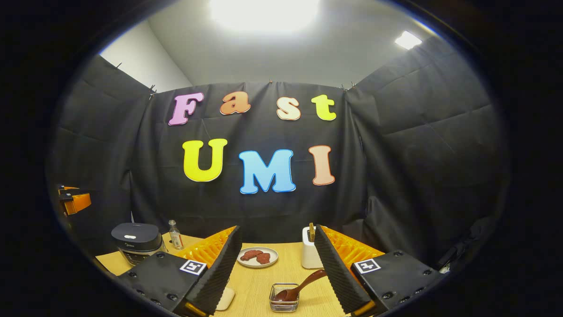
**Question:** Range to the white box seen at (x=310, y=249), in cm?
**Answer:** 48.1 cm

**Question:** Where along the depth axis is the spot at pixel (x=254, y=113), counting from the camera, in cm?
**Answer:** 114.7 cm

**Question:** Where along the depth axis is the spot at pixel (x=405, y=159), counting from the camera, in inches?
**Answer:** 28.2 in

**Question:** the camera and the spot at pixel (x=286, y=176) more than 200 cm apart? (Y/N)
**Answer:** N

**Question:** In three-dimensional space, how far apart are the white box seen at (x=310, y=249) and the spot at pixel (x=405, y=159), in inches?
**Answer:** 31.9 in

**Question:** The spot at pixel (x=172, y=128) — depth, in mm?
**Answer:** 968 mm

